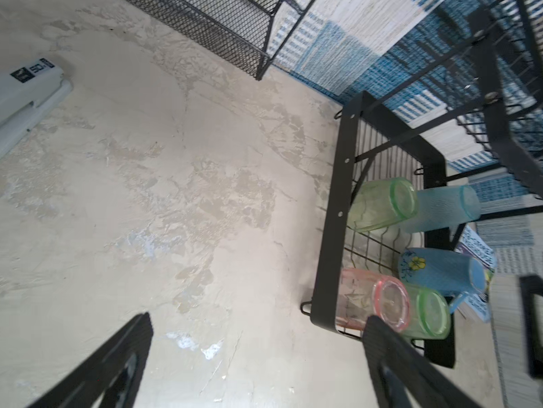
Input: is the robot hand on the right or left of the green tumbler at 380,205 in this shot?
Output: left
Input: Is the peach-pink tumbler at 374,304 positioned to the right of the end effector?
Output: yes
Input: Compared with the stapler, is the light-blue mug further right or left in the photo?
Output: right
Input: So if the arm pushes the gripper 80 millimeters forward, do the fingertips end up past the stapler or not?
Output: no
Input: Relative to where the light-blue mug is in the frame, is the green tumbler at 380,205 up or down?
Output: up
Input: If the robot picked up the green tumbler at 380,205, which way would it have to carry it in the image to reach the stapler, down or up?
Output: up
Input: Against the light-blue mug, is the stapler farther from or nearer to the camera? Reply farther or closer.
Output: closer
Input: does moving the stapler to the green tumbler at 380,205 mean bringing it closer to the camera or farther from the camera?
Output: farther
